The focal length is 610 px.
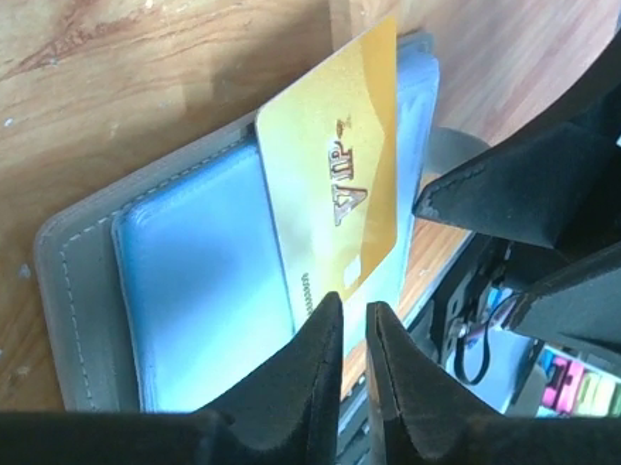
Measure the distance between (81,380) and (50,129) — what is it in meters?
0.047

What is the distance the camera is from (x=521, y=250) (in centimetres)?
38.9

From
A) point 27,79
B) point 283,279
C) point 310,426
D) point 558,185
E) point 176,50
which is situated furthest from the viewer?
point 558,185

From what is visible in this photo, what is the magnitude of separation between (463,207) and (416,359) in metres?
0.130

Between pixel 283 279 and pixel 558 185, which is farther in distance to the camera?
pixel 558 185

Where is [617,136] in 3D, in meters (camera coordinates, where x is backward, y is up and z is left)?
(-0.228, 0.037, -0.120)

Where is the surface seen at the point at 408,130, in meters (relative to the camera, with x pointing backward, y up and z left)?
(-0.189, 0.032, -0.031)

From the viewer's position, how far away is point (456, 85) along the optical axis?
0.835ft

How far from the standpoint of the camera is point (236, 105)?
145 mm

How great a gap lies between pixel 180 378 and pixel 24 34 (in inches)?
2.98

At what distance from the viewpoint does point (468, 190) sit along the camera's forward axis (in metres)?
0.215

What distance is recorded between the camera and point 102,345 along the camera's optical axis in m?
0.118

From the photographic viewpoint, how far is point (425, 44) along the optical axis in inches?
8.18

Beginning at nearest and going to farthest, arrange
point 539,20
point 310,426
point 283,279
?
point 310,426
point 283,279
point 539,20

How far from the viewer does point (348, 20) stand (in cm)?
17.0

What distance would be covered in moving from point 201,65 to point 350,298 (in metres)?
0.093

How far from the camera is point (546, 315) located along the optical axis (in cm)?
16.3

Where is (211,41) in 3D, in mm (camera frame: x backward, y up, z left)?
(-131, 40, 21)

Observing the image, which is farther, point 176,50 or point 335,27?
point 335,27

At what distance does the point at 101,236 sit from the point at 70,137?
18 mm

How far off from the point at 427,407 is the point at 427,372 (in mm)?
14

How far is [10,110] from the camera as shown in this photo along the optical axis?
0.331 ft
